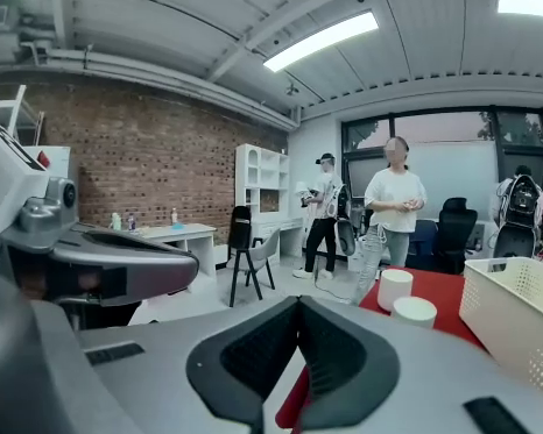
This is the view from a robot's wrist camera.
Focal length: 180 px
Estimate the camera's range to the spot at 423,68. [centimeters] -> 133cm.
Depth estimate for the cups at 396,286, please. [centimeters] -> 34cm.
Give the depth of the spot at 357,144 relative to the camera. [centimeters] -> 285cm.
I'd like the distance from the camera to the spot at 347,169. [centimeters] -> 303cm.
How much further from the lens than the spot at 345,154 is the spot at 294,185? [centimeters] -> 53cm.
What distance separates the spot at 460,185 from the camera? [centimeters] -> 164cm.
